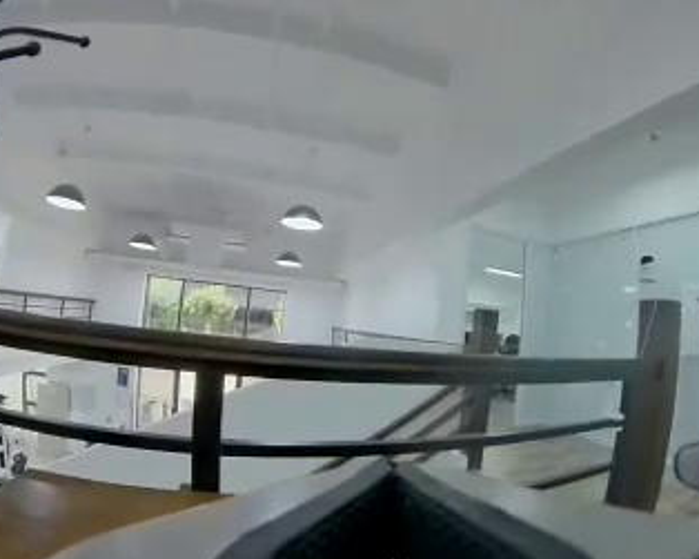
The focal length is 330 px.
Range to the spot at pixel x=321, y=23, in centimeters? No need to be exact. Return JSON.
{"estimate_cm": 274}
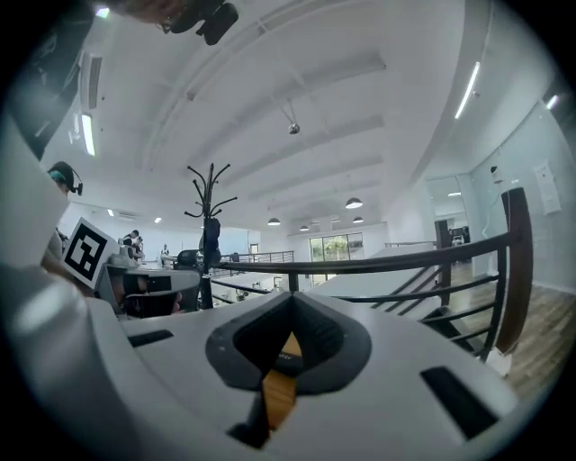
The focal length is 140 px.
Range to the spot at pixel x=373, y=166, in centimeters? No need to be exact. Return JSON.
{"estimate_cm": 375}
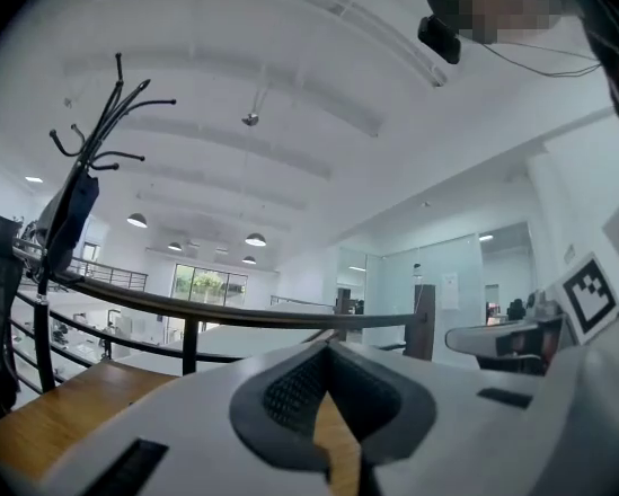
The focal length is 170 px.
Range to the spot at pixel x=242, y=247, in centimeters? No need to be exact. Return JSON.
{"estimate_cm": 621}
